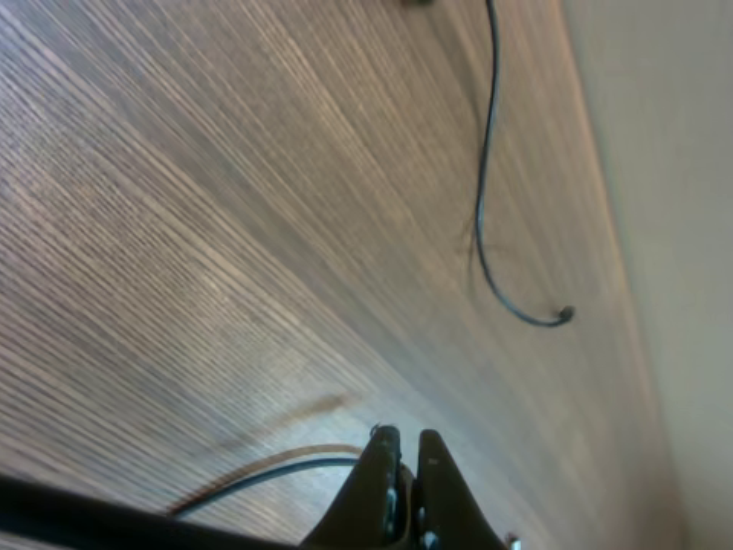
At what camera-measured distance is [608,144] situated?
38.0cm

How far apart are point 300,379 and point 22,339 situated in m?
0.12

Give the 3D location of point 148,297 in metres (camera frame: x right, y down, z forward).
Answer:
(-0.083, 0.009, 0.199)

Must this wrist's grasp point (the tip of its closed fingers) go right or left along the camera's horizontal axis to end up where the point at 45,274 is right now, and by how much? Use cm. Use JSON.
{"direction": "left", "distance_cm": 11.6}

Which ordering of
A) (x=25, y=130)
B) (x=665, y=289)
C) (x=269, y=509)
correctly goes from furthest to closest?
(x=665, y=289) → (x=269, y=509) → (x=25, y=130)

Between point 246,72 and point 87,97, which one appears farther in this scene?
point 246,72

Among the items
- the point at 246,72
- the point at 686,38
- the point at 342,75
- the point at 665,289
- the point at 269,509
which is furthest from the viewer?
the point at 665,289

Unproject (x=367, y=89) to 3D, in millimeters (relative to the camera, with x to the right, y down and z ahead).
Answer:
(1, -90, 240)

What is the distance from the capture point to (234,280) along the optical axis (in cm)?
21.9

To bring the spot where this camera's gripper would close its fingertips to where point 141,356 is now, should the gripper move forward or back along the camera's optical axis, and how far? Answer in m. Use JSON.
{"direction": "forward", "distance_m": 0.107}

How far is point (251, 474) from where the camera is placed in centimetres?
24.6

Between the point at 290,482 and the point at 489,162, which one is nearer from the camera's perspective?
the point at 290,482

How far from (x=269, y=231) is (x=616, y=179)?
0.32m

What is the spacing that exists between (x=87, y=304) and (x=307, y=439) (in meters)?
0.13

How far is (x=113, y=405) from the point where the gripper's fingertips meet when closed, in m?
0.15

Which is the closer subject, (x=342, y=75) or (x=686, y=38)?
(x=342, y=75)

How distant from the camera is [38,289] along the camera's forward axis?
0.18 m

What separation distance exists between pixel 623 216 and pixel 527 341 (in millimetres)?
154

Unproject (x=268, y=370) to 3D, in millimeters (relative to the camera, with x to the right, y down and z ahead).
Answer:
(-46, 45, 240)

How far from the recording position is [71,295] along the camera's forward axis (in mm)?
182

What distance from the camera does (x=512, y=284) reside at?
0.35 meters

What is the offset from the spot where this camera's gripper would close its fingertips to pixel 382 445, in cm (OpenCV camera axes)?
(-0.5, -0.5, -1.2)

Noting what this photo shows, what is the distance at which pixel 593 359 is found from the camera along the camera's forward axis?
0.47m

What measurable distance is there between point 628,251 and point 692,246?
62mm

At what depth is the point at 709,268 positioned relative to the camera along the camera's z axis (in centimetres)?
40.6

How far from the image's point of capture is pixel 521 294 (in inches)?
14.30

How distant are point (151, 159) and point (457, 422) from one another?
25.8 cm
